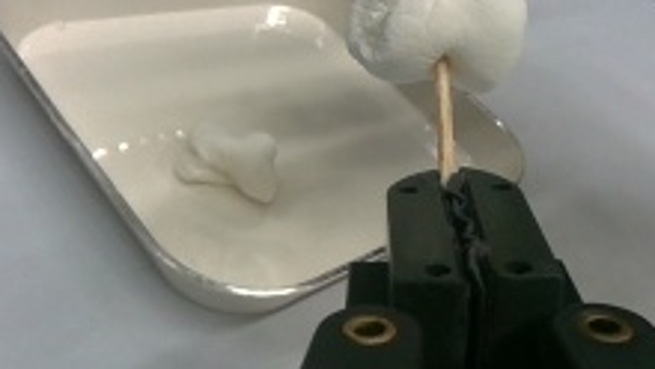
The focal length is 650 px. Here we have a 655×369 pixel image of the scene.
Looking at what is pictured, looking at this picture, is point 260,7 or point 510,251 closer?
point 510,251

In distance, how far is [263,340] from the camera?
0.173 metres

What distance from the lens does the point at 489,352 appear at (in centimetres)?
7.7

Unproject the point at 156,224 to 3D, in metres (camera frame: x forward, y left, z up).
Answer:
(0.189, 0.048, -0.012)

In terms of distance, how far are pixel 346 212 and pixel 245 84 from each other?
0.224 feet

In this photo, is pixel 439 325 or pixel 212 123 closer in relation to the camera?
pixel 439 325

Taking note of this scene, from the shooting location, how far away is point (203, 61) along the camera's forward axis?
252 mm

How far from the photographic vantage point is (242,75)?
25.3cm

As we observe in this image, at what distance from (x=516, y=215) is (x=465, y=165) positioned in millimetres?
170

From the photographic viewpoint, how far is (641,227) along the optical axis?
26.6 cm

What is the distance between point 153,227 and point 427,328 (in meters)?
0.126

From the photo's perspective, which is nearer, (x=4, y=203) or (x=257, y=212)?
(x=4, y=203)

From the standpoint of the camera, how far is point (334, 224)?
0.686ft

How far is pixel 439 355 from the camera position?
7.8 cm

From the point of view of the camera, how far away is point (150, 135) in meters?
0.215

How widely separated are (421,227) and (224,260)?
106 millimetres

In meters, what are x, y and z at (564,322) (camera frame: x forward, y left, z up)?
(0.071, -0.027, -0.016)

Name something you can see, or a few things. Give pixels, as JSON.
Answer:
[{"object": "skewer", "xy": [442, 123]}]
